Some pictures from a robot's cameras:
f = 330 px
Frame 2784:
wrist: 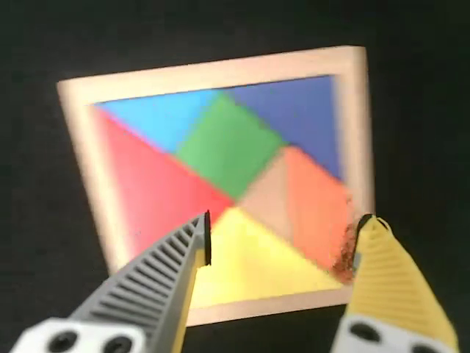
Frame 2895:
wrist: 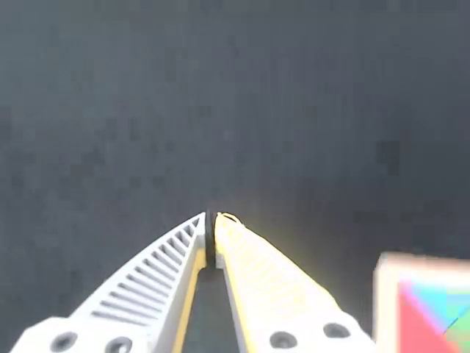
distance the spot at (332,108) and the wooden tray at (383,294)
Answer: roughly 4.5 in
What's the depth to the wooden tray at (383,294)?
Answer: roughly 7.6 in
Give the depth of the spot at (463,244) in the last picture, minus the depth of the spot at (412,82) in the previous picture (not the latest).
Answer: 1.9 in
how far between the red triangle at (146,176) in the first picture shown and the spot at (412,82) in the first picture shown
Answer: roughly 4.9 in
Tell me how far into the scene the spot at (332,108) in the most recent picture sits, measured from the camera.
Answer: roughly 8.5 in
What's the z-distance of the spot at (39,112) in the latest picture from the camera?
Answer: roughly 8.8 in
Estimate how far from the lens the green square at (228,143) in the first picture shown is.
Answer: roughly 5.8 in
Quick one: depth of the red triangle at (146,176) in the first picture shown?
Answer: roughly 5.9 in
